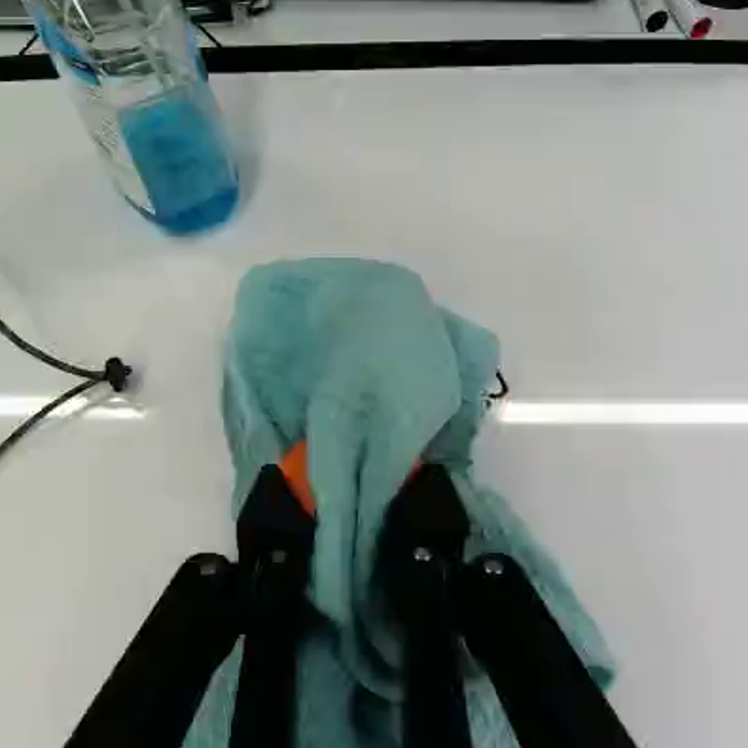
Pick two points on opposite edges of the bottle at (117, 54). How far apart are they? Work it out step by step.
True span ≈ 6.0 cm
Edges: (66, 82), (185, 18)
Apparent span = sqrt((185 - 66)^2 + (82 - 18)^2) = 135 px
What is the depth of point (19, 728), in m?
0.169
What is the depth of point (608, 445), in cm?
21.7
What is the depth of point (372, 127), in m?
0.328
